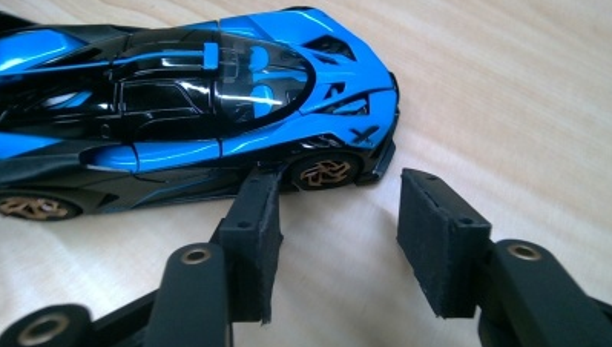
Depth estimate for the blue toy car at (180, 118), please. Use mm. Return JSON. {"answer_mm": 100}
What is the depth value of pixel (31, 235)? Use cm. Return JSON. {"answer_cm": 11.2}
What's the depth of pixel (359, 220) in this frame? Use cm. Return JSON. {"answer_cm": 11.4}
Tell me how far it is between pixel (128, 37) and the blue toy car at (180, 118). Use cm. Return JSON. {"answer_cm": 2.9}
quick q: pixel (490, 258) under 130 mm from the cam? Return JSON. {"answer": true}
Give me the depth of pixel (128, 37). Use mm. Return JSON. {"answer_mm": 100}
